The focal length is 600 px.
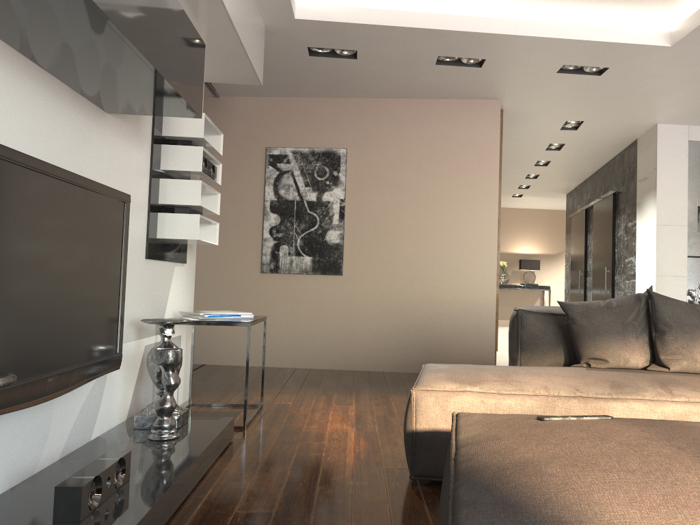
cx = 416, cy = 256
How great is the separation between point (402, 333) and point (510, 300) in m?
7.54

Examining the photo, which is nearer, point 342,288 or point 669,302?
point 669,302

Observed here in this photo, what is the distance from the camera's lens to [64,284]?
74.9 inches

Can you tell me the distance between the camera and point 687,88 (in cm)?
503

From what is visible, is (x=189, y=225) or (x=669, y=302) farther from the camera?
(x=189, y=225)

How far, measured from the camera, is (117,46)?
5.82ft

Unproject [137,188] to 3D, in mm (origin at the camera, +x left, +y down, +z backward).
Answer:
(1331, -325, -2868)

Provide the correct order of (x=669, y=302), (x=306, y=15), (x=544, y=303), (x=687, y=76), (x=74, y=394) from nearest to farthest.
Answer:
(x=74, y=394) < (x=669, y=302) < (x=306, y=15) < (x=687, y=76) < (x=544, y=303)

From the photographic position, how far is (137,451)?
7.59 feet

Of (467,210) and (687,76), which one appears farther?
(467,210)

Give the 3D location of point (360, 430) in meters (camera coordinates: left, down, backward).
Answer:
(0.30, 0.93, -3.22)

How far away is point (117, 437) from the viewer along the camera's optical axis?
8.21ft

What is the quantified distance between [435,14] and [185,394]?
2973 mm

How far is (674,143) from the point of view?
240 inches

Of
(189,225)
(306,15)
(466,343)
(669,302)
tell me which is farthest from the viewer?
(466,343)

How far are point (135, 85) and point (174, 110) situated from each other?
0.30m

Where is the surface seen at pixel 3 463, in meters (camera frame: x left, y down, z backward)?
(1.26, 0.63, -1.84)

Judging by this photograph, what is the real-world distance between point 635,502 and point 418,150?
4693 mm

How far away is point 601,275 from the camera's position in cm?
795

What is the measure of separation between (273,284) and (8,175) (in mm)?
3984

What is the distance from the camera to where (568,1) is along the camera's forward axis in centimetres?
398

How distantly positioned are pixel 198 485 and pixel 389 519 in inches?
30.8

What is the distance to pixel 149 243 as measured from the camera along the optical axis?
3.03 metres
